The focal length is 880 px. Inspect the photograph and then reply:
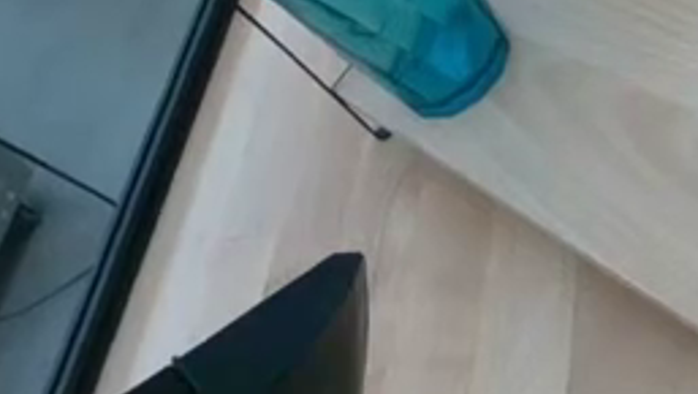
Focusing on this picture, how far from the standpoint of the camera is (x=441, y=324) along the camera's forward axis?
1.327ft

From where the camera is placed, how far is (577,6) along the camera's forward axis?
0.39m

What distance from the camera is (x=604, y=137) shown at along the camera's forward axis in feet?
1.13

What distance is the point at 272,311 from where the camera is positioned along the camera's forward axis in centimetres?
9.0

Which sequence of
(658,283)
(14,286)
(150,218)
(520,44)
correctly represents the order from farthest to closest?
(14,286) > (150,218) > (520,44) > (658,283)

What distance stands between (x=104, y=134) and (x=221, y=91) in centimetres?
187.5

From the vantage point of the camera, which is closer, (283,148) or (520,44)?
(520,44)

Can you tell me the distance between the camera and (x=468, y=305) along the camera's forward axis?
1.312 feet

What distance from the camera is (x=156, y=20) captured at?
259.2 centimetres

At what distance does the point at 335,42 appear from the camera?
372 mm

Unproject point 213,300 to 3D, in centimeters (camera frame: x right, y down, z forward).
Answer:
(-7.3, 5.7, 51.0)

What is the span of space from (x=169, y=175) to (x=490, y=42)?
0.28 meters

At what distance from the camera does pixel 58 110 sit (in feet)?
8.63

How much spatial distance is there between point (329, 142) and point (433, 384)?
178mm

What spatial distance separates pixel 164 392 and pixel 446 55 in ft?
1.06

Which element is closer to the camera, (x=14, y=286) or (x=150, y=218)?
(x=150, y=218)

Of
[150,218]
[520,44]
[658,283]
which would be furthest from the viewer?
[150,218]

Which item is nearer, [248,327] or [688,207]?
[248,327]

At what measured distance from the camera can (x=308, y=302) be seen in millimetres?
91

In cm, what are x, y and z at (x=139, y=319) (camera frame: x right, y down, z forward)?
(-12.0, 7.1, 54.2)

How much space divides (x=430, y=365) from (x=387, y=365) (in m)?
0.02

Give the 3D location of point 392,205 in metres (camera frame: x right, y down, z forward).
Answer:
(0.024, 0.004, 0.462)

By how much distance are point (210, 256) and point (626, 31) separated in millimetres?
280
